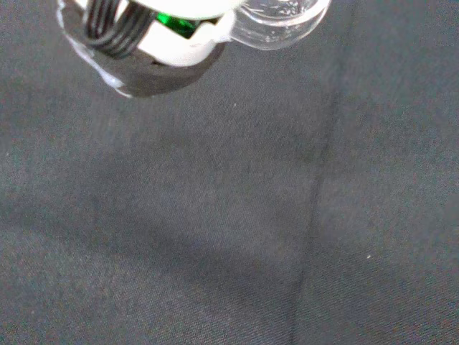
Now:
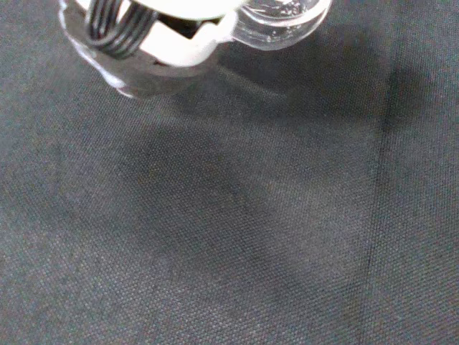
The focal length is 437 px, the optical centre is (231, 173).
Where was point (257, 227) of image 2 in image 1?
[230, 253]
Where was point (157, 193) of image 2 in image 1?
[162, 229]
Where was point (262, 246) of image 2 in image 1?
[233, 267]
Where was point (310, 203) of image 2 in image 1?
[266, 237]
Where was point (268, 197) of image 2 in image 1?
[238, 232]
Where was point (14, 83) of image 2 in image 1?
[60, 145]
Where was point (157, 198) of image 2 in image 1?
[162, 232]
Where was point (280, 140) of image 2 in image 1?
[247, 192]
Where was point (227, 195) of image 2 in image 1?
[210, 231]
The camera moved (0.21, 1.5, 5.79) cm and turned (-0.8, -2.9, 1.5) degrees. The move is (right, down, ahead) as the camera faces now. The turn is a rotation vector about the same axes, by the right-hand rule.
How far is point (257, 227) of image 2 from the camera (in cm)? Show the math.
Same point in image 1: (230, 253)
Lens distortion: small
Without the rotation = (230, 253) rotated by (0.8, 2.9, -1.5) degrees = (254, 247)
Shift in y = 247 - 227 = 20 px
Pixels from centre = 247 - 173 = 74 px
Depth = (focal length · move down - pixels from centre · move ahead) / shift = (437 · 1.5 - 74 · 5.79) / 20 = (655.5 - 428.46) / 20 = 227.04 / 20 = 11.4 cm
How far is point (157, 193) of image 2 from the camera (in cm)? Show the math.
Same point in image 1: (162, 229)
Lens distortion: small
Without the rotation = (162, 229) rotated by (0.8, 2.9, -1.5) degrees = (186, 224)
Shift in y = 224 - 193 = 31 px
Pixels from centre = 224 - 173 = 51 px
Depth = (focal length · move down - pixels from centre · move ahead) / shift = (437 · 1.5 - 51 · 5.79) / 31 = (655.5 - 295.29) / 31 = 360.21 / 31 = 11.6 cm
